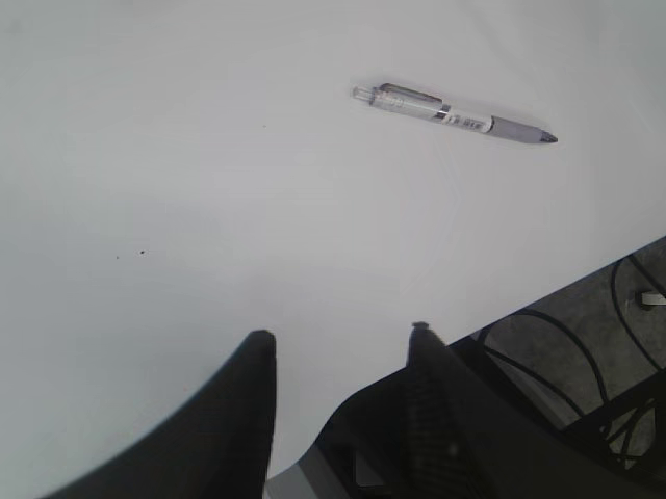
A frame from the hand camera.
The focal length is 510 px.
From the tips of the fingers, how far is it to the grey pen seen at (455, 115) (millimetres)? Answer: 245 millimetres
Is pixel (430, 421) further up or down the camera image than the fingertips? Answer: down
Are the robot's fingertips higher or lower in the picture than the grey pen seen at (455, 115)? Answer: lower
